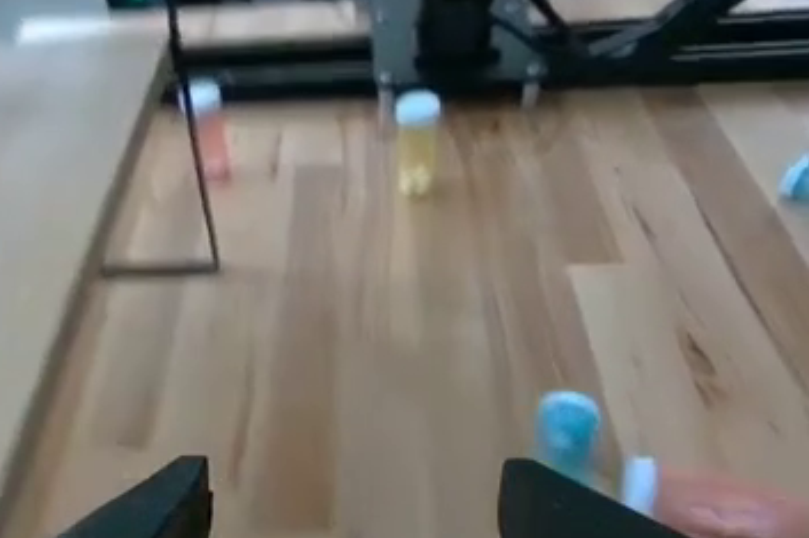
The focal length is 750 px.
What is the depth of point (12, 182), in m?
0.271
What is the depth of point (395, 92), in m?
0.549
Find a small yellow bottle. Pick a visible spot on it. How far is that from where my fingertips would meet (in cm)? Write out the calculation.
Where the fingertips would meet: pixel (369, 495), depth ≈ 11.0 cm
Small yellow bottle: pixel (415, 111), depth ≈ 44.4 cm
Ahead = object depth - fingertip depth = 44.4 - 11.0 = 33.4 cm
Right of the fingertips ≈ 5.9 cm
Down from the fingertips ≈ -17.2 cm
Distance = √(ahead² + right² + down²) = √(33.4² + 5.9² + (-17.2)²) = 38.0 cm
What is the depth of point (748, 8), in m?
0.603
